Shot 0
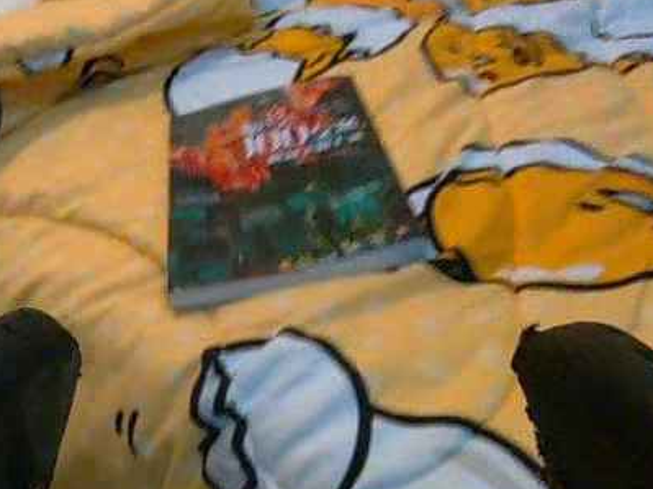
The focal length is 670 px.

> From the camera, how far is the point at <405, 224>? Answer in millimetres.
356 millimetres
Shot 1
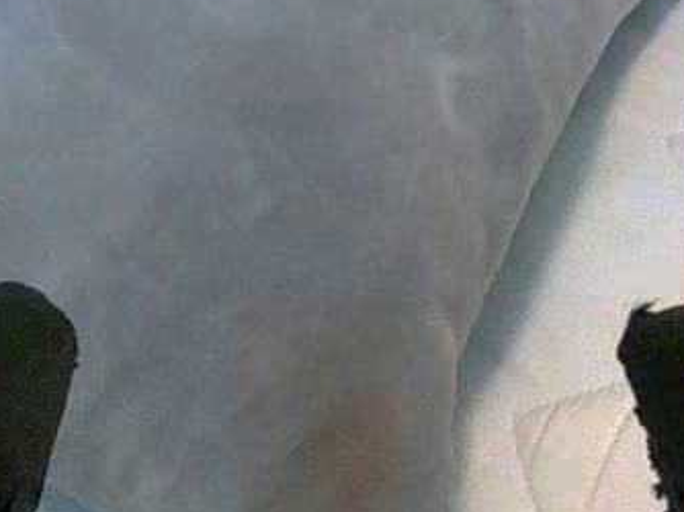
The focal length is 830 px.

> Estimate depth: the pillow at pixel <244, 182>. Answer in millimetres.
173 millimetres
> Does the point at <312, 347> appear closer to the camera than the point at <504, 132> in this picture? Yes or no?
yes
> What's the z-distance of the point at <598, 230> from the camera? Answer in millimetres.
286 millimetres
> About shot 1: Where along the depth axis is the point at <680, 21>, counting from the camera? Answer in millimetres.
359 millimetres
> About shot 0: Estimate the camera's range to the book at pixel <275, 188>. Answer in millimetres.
397 millimetres
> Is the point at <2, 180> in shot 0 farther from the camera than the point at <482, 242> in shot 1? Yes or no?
yes
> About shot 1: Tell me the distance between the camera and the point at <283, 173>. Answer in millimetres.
175 millimetres
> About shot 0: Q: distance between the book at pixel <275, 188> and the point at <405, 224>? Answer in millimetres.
86 millimetres
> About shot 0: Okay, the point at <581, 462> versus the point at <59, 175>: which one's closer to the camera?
the point at <581, 462>
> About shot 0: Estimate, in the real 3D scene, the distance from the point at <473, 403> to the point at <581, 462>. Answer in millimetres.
198 millimetres
